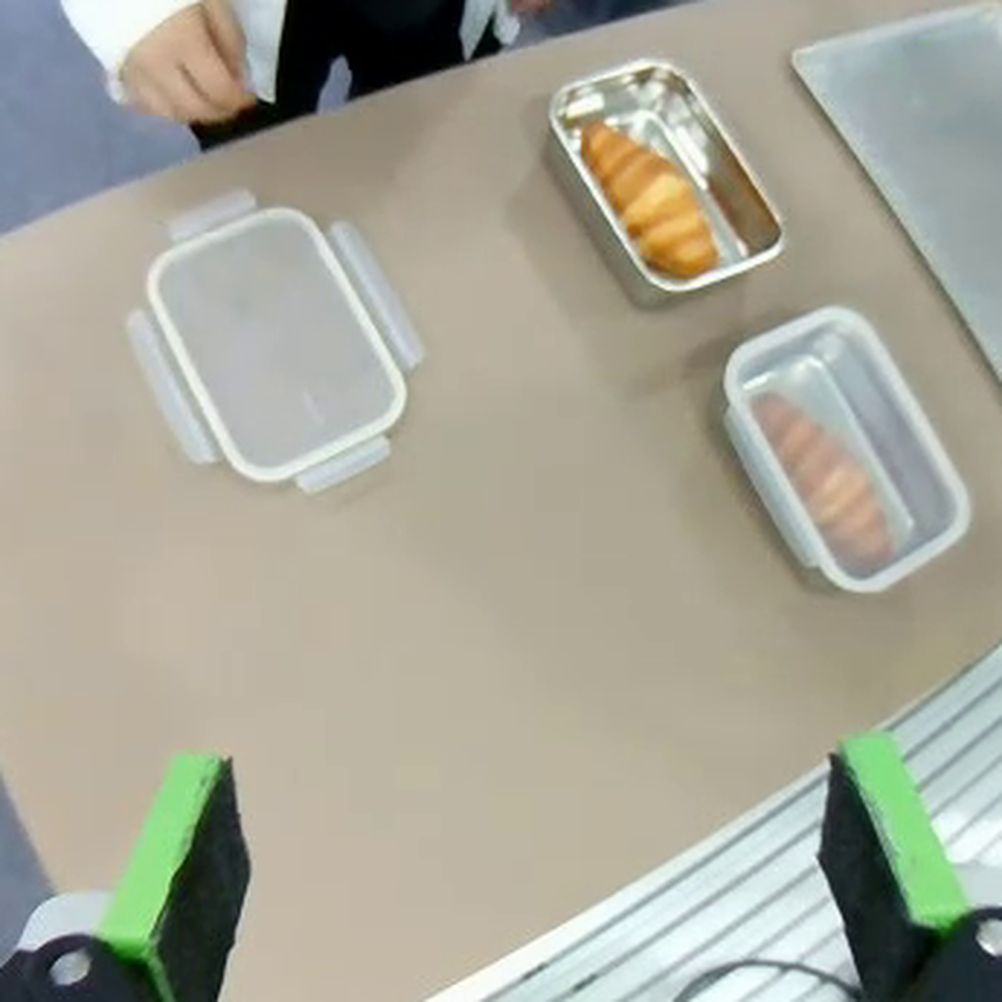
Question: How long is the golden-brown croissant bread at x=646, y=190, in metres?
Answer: 0.134 m

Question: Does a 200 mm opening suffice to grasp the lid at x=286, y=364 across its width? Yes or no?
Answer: yes

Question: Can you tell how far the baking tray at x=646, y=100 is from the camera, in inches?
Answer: 31.8 in

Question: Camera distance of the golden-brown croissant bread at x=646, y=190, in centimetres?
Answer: 74.7 cm

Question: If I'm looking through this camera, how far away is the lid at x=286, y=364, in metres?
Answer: 0.698 m

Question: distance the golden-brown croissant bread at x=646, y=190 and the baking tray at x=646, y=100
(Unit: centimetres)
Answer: 11.1 cm

